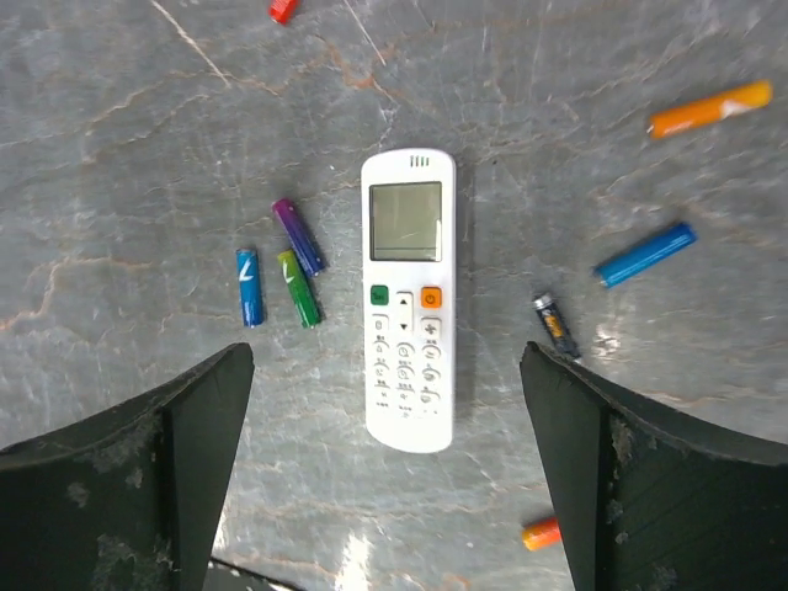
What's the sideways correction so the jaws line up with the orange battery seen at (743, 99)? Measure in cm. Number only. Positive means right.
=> 14.4
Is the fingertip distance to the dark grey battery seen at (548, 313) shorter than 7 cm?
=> no
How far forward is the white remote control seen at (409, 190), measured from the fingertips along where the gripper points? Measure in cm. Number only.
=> 10.0
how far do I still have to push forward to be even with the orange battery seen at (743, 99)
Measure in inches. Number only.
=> 3.9
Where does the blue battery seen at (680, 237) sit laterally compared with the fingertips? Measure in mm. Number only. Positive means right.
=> 126
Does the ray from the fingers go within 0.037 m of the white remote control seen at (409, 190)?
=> yes
